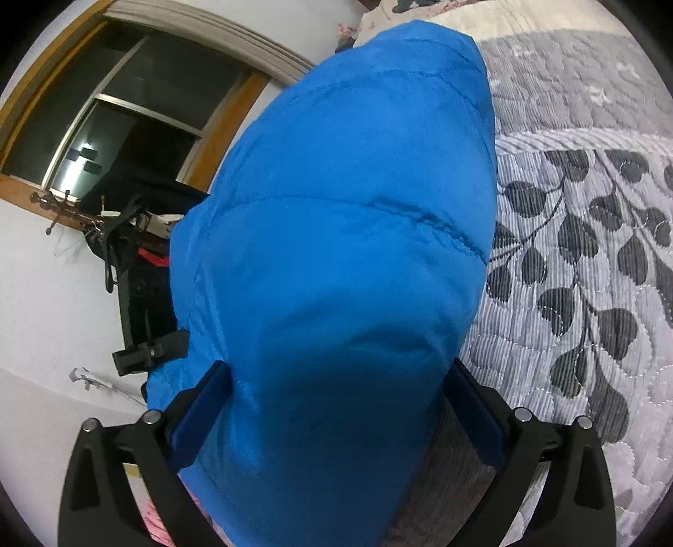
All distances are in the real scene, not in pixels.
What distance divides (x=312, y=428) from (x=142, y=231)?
1211mm

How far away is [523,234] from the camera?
0.327 ft

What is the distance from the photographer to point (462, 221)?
86mm

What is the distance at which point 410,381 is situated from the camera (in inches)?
3.28

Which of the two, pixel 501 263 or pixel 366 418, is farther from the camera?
pixel 501 263

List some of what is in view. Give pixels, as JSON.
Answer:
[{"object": "bedspread", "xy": [589, 261]}, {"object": "window", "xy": [126, 114]}]

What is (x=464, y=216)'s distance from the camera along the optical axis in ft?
0.283

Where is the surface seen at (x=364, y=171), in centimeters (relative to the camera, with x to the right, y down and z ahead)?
(0.9, -3.9, 8.2)

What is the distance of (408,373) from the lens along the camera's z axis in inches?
3.26

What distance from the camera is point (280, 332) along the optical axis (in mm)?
84

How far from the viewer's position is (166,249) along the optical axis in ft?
3.273

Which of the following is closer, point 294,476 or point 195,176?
point 294,476

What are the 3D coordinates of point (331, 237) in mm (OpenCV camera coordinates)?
(-2, -16, 82)

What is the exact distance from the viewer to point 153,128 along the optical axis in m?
1.071

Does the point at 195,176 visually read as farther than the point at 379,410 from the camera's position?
Yes

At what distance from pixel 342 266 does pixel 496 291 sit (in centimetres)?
8.0

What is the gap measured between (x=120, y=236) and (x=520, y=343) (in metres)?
1.292

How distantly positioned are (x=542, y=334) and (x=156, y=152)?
182.5 centimetres
